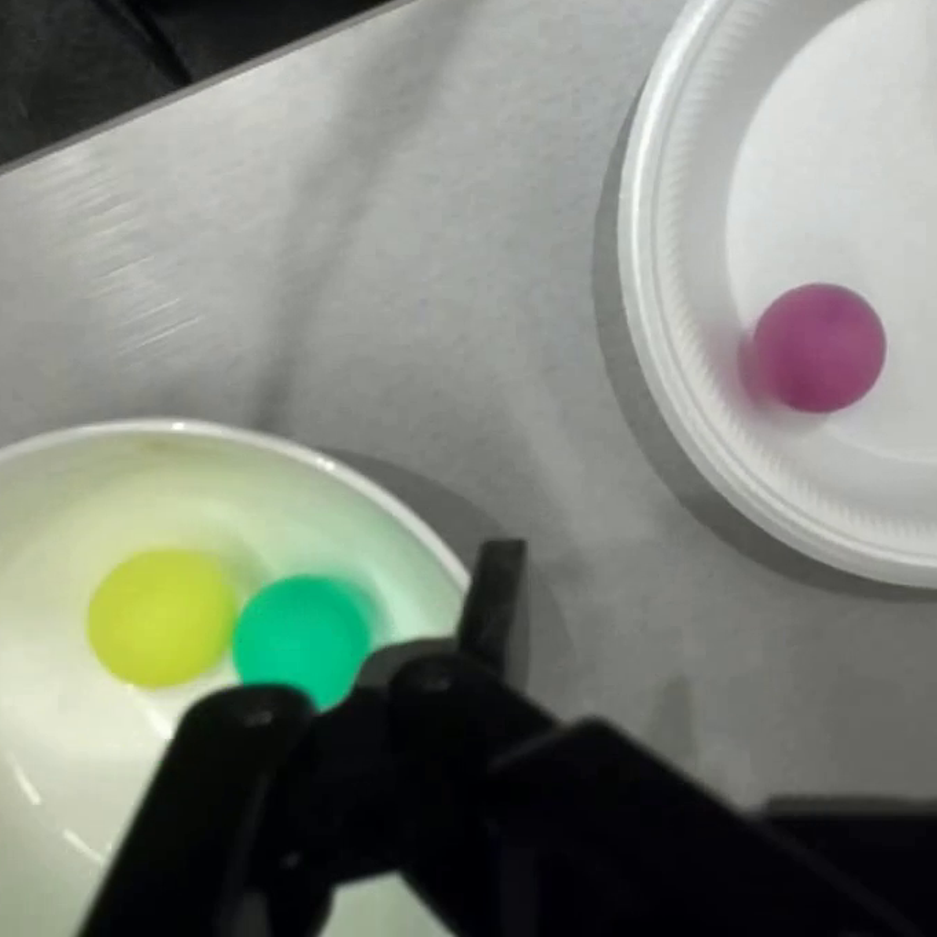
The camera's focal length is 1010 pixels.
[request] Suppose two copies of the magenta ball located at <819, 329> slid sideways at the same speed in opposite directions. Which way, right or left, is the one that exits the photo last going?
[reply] left
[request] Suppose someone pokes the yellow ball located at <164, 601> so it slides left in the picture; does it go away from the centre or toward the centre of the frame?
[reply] away from the centre
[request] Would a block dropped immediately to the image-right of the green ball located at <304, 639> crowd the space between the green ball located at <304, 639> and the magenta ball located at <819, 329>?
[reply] yes
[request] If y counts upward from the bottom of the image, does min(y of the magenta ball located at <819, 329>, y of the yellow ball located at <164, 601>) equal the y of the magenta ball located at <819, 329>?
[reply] no
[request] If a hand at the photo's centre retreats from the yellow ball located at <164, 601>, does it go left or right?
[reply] right
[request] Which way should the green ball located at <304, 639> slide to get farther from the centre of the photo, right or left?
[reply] left
